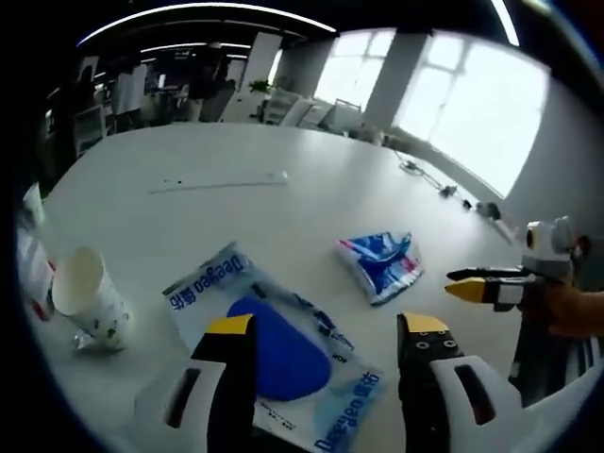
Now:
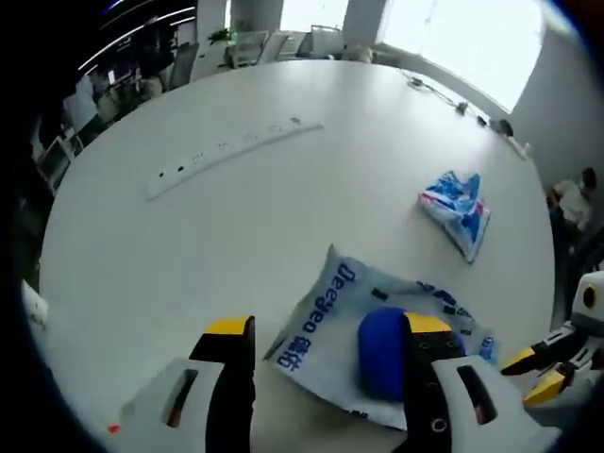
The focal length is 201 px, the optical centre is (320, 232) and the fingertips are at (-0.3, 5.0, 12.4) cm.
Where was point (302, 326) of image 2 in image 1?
[193, 282]
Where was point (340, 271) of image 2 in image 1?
[232, 260]
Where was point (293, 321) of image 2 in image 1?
[191, 277]
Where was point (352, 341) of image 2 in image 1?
[224, 314]
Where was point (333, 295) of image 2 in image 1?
[221, 273]
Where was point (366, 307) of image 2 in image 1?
[243, 295]
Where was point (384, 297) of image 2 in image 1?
[262, 295]
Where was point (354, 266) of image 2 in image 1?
[244, 262]
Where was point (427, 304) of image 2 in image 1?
[302, 317]
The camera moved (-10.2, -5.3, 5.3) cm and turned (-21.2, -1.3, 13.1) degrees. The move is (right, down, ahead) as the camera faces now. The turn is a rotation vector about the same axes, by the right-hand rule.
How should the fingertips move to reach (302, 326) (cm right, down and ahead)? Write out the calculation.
Match in image 1: (193, 282)
Lens distortion: too large to triangulate
Depth ≈ 13.0 cm
Right of the camera ≈ -1.3 cm
Down from the camera ≈ 6.6 cm
From the fingertips = (right, down, depth) - fingertips = (-1.3, 6.6, 13.0) - (-0.3, 5.0, 12.4) = (-1.0, 1.6, 0.6) cm
If I closed now, would that point be between the fingertips? maybe
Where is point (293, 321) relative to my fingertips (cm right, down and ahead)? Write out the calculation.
Match in image 1: (191, 277)
Lens distortion: too large to triangulate
Depth ≈ 13.0 cm
Right of the camera ≈ -1.9 cm
Down from the camera ≈ 6.2 cm
From the fingertips = (right, down, depth) - fingertips = (-1.9, 6.2, 13.0) - (-0.3, 5.0, 12.4) = (-1.6, 1.2, 0.6) cm
If I closed now, would that point be between the fingertips? maybe
